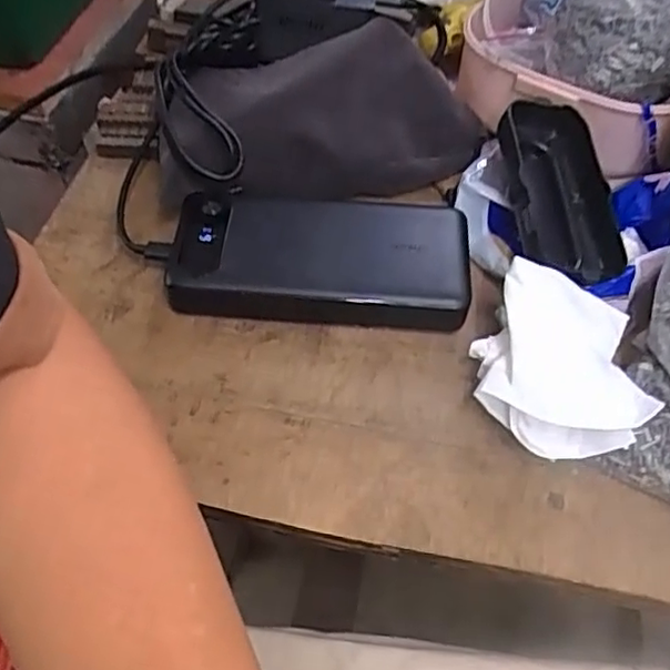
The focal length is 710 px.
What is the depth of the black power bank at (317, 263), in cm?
37.9
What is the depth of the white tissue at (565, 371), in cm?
32.7
